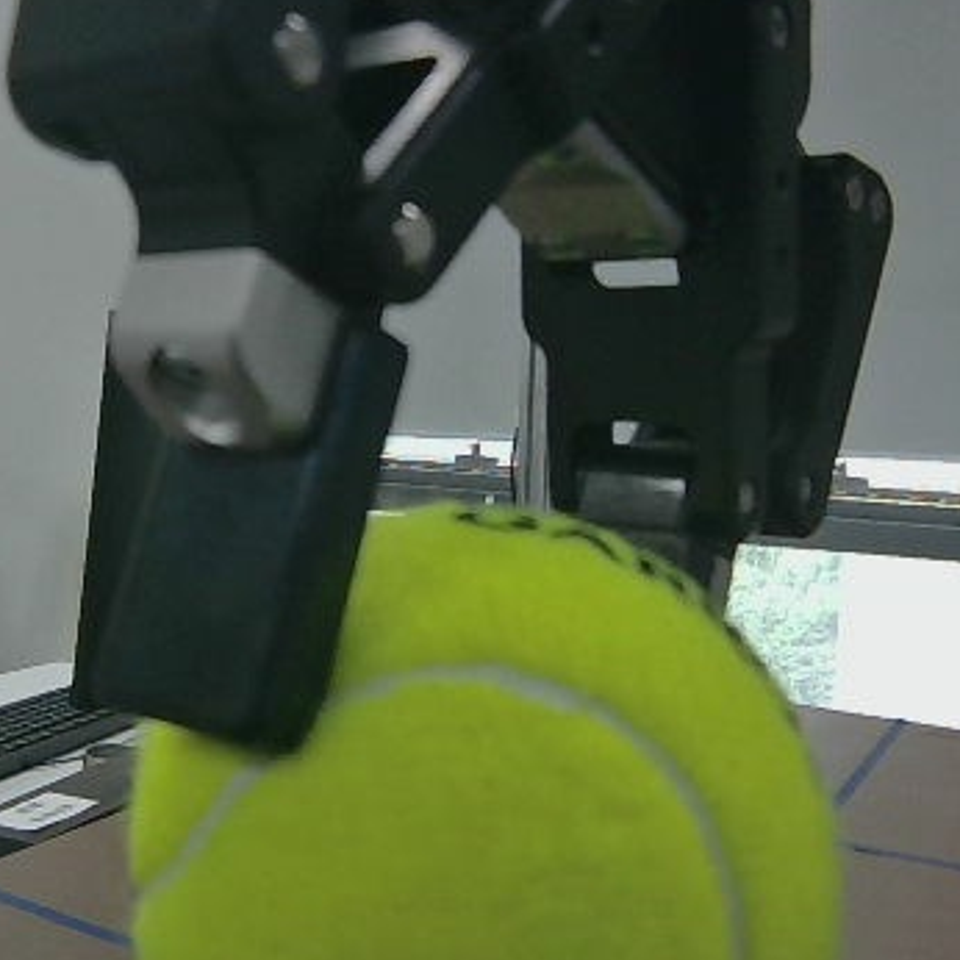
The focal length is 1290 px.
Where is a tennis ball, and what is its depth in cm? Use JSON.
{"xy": [536, 878], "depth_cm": 9.8}
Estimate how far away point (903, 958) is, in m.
0.692
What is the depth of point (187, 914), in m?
0.107
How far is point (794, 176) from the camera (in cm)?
16.4
